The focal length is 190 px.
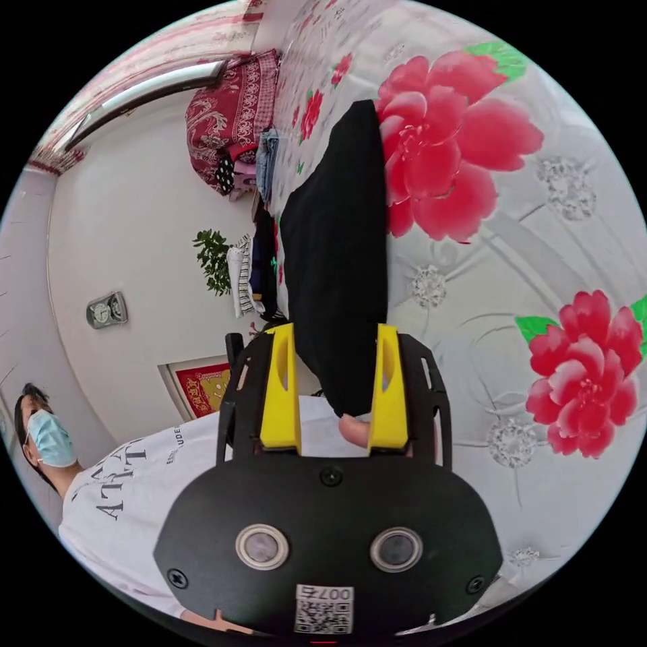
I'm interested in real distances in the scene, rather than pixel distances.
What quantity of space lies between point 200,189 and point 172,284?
0.994m

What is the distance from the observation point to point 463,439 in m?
0.122

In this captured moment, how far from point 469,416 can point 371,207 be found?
8.99 inches

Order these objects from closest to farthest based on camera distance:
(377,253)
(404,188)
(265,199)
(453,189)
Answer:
(453,189) < (404,188) < (377,253) < (265,199)

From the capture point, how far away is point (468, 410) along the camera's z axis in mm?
120

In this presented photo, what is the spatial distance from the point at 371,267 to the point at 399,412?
0.565 ft

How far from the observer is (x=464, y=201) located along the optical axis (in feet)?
0.322

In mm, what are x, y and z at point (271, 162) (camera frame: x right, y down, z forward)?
(-291, -904, 761)

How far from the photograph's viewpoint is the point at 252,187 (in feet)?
4.149

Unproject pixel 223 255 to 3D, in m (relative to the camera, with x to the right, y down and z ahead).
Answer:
(-0.731, -0.536, 1.190)

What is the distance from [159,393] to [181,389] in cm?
31.5

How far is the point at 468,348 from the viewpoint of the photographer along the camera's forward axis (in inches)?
4.76

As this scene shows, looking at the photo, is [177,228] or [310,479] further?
[177,228]

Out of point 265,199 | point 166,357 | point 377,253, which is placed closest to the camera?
point 377,253

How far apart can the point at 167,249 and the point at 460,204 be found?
2.233 meters

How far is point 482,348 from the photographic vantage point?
0.358ft

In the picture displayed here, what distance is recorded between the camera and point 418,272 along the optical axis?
0.159 meters

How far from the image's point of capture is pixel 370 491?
0.040 meters

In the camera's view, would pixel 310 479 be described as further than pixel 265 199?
No

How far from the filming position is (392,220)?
0.174 metres

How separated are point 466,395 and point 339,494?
0.455ft

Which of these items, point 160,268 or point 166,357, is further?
point 166,357

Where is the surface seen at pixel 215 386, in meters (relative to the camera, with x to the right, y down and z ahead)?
(-1.457, 0.750, 2.210)
